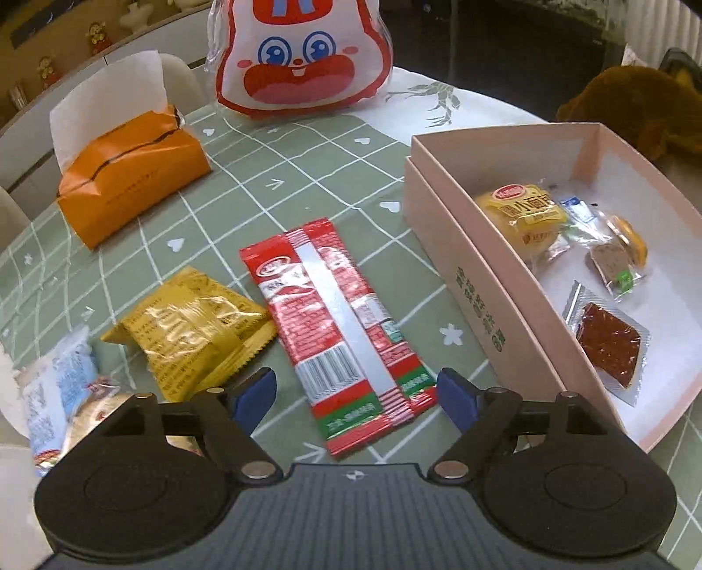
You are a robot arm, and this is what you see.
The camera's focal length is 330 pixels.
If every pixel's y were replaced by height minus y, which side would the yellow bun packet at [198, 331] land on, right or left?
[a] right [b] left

[b]

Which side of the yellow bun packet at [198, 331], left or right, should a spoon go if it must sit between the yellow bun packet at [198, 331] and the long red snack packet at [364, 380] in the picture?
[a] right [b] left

[a]

